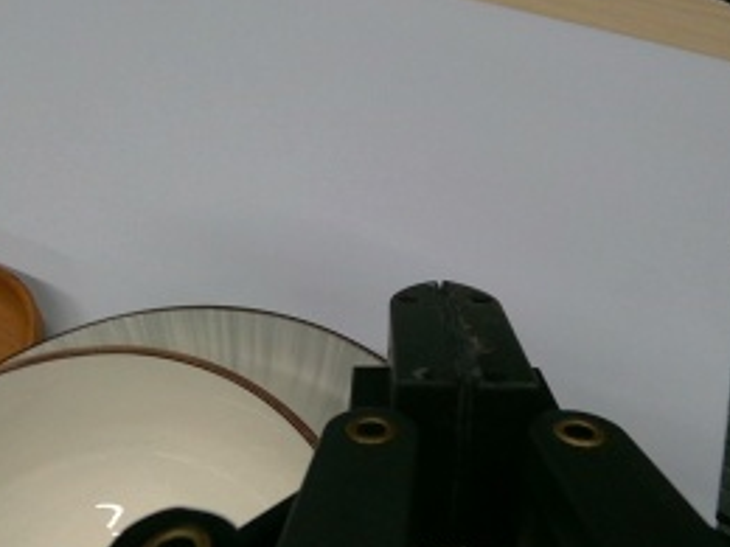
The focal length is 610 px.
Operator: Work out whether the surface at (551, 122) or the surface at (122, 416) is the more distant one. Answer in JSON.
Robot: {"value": "surface at (551, 122)"}
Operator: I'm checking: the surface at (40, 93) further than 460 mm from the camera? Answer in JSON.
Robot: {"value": false}
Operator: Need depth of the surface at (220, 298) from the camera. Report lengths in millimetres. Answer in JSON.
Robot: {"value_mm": 222}
